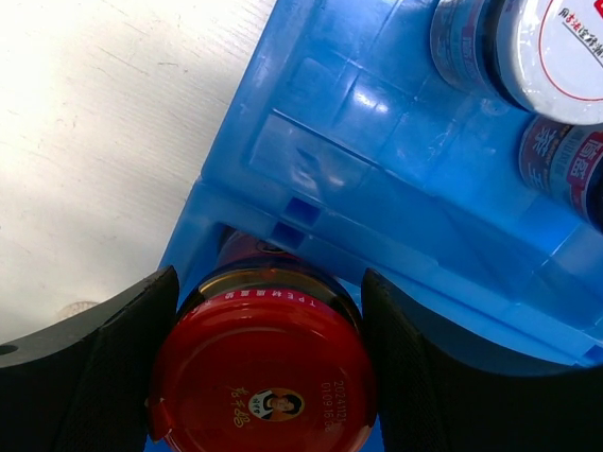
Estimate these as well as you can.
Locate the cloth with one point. I can't see the cloth here.
Depth to the spot at (375, 211), please. It's 24 cm away.
Is a red-capped jar visible? Return a boolean. True
Determine the distance from the blue bin located at (372, 127) to the spot at (11, 209). I'd say 23 cm.
